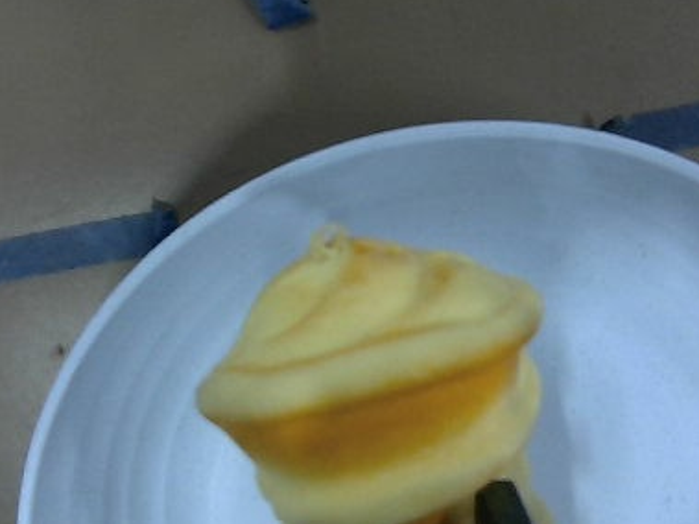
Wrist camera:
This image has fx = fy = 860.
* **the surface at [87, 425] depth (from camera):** 18.4 centimetres
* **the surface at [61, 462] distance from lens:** 18.4 centimetres
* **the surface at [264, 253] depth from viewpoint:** 18.2 centimetres
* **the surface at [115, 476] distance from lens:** 19.6 centimetres
